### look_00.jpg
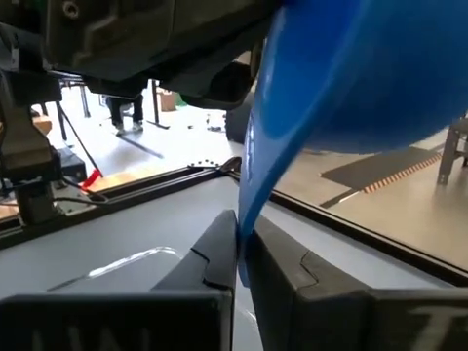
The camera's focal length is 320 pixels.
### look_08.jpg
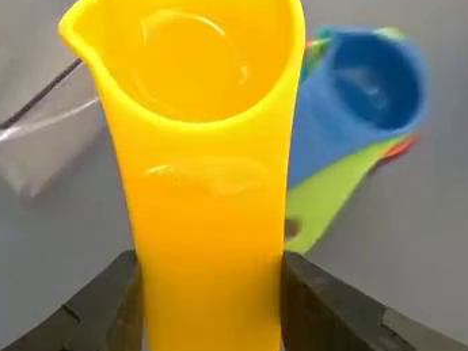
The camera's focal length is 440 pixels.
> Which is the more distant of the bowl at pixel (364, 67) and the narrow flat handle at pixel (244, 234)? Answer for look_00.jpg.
The narrow flat handle.
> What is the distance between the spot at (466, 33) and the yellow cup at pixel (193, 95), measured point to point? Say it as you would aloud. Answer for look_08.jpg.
Thirty-six centimetres.
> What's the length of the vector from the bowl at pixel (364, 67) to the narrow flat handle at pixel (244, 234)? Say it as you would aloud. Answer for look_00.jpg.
Five centimetres.
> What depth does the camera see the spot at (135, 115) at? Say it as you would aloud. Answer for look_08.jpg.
Eight centimetres.
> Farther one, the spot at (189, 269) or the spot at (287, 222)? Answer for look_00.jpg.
The spot at (287, 222).
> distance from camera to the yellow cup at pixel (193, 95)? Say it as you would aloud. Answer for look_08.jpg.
Ten centimetres.
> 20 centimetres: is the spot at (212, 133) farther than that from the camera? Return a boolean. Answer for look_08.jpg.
False
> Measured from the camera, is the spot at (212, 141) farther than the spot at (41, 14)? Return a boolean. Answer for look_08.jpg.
False
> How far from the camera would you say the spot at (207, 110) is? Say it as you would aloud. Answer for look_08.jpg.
Eleven centimetres.
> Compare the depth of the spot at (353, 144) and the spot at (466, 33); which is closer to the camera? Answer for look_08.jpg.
The spot at (353, 144).
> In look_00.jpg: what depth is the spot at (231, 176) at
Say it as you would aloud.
Eighty centimetres.
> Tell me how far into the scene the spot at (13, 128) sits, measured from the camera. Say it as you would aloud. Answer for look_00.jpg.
Forty-four centimetres.
